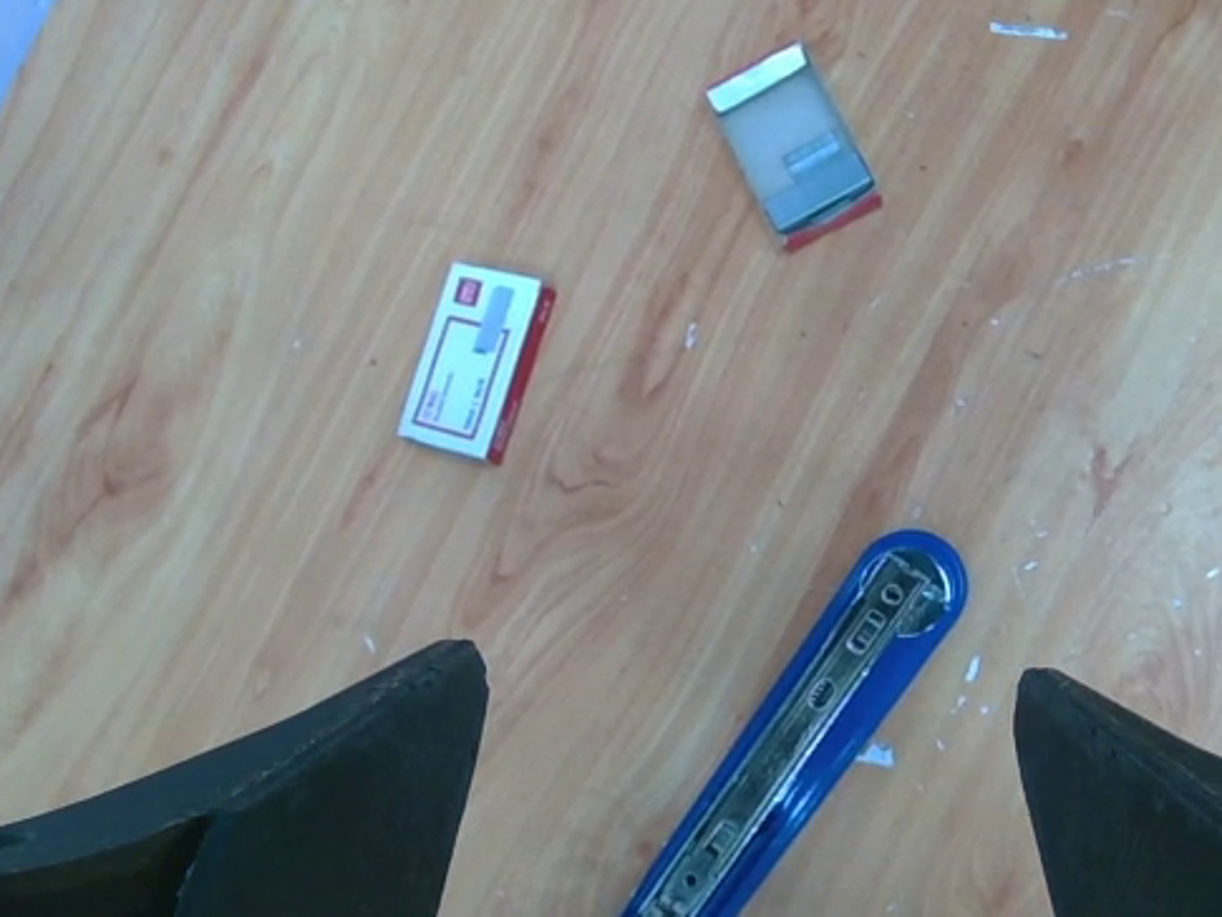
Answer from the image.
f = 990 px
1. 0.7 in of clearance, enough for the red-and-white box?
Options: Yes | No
No
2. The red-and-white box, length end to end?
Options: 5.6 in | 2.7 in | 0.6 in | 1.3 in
2.7 in
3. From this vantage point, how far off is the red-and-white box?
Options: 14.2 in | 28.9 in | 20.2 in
14.2 in
